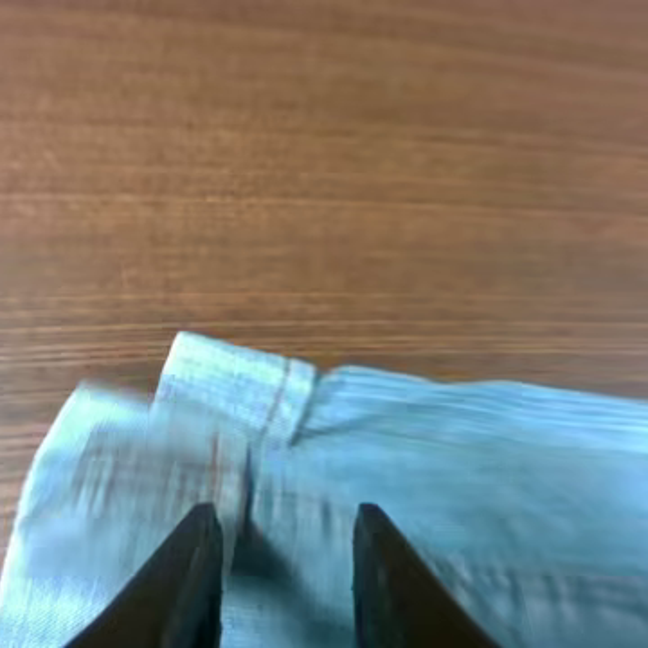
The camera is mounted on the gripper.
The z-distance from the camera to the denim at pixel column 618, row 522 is 158 millimeters.
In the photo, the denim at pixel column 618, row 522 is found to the right of the gripper.
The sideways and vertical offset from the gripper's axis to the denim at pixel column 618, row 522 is 90 millimeters right and 46 millimeters down.
